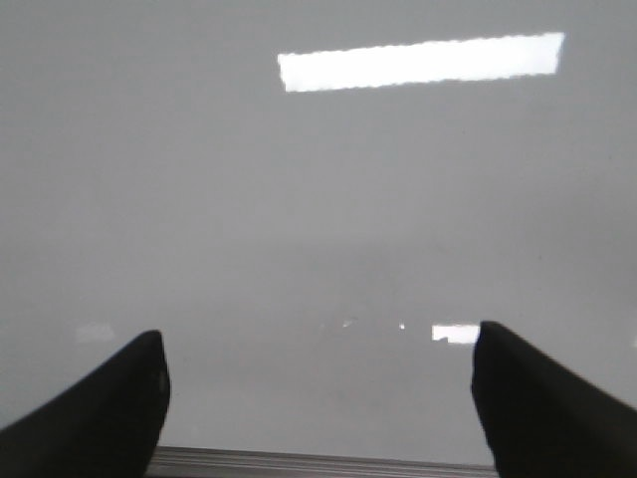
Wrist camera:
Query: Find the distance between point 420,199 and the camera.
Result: Roughly 12.4 inches
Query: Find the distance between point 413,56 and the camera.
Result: Roughly 12.6 inches
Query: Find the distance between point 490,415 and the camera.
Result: Roughly 4.3 inches
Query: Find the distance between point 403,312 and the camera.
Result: Roughly 12.3 inches
